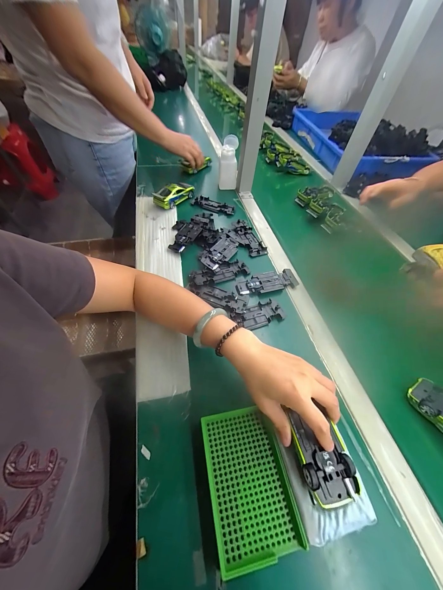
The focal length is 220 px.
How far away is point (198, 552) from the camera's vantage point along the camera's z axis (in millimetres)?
229

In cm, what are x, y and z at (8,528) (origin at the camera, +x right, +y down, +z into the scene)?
(-14.9, 16.3, 15.1)

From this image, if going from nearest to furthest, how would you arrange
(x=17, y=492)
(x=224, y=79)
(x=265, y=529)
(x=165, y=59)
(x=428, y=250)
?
1. (x=17, y=492)
2. (x=265, y=529)
3. (x=428, y=250)
4. (x=165, y=59)
5. (x=224, y=79)

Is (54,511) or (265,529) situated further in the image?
(265,529)

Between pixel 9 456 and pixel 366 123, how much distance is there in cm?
92.5

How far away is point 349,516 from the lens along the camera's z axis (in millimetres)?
230

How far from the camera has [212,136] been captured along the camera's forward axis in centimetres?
102.8

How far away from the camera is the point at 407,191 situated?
0.53 m

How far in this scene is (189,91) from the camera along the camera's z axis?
4.739 ft

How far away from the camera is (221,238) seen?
51.1cm

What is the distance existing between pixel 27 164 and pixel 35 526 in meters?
2.34

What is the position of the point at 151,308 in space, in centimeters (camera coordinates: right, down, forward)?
(-10.6, 2.0, 33.1)

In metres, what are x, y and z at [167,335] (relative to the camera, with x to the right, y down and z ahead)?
(-0.095, 0.070, 0.379)

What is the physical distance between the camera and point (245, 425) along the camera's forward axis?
28.9 centimetres

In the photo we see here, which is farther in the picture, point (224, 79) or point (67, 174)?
point (224, 79)

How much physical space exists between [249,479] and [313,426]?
0.352ft

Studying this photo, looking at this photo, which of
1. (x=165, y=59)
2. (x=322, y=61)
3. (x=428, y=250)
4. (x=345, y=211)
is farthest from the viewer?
(x=165, y=59)

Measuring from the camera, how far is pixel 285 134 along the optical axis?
3.340 feet

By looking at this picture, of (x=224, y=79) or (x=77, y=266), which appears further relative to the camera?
(x=224, y=79)

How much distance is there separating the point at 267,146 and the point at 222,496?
1062mm

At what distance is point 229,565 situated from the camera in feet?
0.70

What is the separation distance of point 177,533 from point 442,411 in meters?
0.38

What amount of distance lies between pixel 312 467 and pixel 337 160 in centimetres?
92.3
